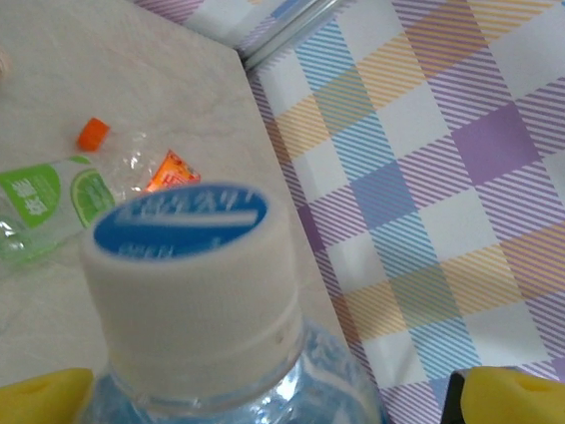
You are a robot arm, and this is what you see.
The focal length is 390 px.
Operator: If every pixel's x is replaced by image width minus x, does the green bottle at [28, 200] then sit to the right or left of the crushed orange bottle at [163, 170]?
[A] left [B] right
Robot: [B]
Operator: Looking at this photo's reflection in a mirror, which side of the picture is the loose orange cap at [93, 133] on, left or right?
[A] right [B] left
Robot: [A]
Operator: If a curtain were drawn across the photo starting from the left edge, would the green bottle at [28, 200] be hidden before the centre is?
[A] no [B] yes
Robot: [B]
